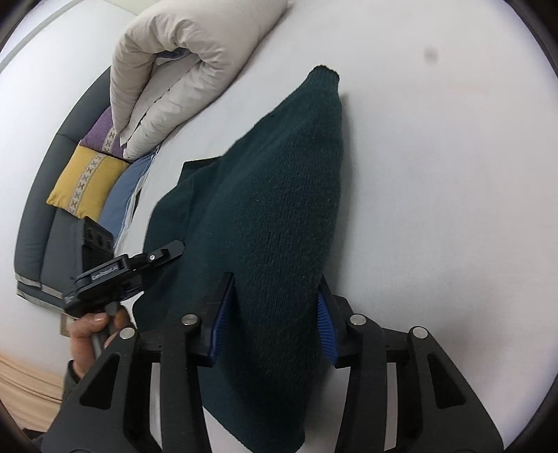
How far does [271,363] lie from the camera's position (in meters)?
0.099

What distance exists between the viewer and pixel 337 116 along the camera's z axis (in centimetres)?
14.0

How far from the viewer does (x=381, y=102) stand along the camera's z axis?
14.9cm

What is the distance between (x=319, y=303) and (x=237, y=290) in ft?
0.146

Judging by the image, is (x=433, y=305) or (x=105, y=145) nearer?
(x=433, y=305)

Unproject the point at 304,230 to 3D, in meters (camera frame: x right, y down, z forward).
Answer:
(0.016, 0.000, 0.113)

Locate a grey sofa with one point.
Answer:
(42, 244)

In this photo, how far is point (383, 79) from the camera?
6.00 inches

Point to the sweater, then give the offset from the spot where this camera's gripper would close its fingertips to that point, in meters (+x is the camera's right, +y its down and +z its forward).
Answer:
(279, 195), offset (0.002, -0.055, -0.011)

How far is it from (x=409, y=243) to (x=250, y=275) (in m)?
0.093

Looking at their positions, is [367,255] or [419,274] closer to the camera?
[419,274]

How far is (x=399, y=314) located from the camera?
3.93 inches

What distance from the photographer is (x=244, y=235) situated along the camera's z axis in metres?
0.121

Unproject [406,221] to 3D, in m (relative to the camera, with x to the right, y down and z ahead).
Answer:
(0.080, -0.005, 0.114)

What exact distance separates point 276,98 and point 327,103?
0.501ft

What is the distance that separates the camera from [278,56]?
32.4 cm

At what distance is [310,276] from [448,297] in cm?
7.9

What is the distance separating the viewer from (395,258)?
0.112m

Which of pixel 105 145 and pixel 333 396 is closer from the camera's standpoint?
pixel 333 396

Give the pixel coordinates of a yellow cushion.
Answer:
(84,181)

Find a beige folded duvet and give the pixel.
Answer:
[188,59]
